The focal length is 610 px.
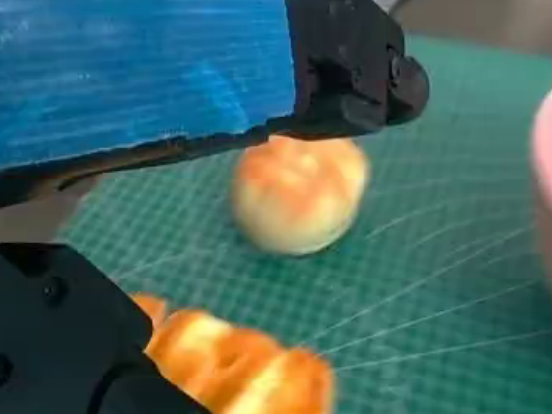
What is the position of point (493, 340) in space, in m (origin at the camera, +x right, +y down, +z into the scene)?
(0.108, 0.066, 0.295)

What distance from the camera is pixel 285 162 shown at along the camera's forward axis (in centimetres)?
32.6

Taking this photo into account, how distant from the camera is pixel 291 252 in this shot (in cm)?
33.5

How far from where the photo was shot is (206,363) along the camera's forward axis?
0.812 feet

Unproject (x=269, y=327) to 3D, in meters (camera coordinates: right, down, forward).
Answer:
(-0.003, 0.061, 0.307)

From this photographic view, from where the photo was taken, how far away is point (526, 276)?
323 millimetres

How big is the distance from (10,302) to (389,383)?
23.2 centimetres

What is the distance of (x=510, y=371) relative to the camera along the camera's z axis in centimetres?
28.2

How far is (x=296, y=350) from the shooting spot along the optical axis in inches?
10.28

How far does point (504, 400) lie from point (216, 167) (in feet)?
0.731

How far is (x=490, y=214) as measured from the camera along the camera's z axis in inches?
14.10

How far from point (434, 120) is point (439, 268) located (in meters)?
0.136

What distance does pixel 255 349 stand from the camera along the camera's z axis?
25.3 centimetres

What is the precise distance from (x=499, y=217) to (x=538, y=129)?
0.325 ft

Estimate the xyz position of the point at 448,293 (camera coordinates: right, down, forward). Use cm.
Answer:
(9.1, 4.6, 31.7)

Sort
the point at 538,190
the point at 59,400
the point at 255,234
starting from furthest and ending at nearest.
the point at 255,234 → the point at 538,190 → the point at 59,400

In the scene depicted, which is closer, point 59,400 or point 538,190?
point 59,400

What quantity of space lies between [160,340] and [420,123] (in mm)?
252

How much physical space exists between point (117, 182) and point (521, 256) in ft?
0.812

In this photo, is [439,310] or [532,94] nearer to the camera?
[439,310]

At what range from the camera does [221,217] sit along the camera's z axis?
36.5 cm

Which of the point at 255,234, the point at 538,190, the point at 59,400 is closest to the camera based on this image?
the point at 59,400
